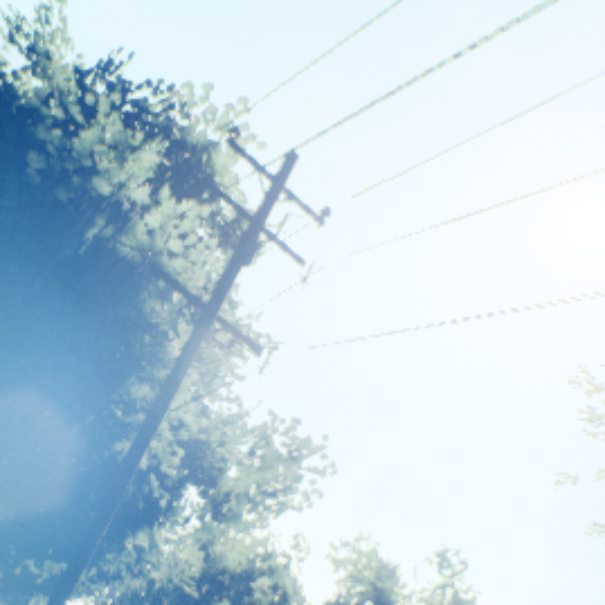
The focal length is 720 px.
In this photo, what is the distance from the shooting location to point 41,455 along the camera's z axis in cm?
2688

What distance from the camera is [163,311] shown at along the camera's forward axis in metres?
22.3

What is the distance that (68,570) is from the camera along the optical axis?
25.3ft

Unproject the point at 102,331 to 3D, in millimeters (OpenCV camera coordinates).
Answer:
(-5885, 867, 20380)

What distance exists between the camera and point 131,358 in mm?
20522

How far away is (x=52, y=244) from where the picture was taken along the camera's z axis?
63.3 feet

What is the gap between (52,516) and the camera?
24.2 metres

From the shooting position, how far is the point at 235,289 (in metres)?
32.1

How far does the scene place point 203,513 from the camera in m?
28.0

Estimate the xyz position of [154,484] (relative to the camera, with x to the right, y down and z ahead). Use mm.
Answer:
(-4820, 5924, 22332)

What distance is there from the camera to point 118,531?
29298 mm

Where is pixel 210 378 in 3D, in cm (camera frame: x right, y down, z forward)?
(-473, 390, 3558)
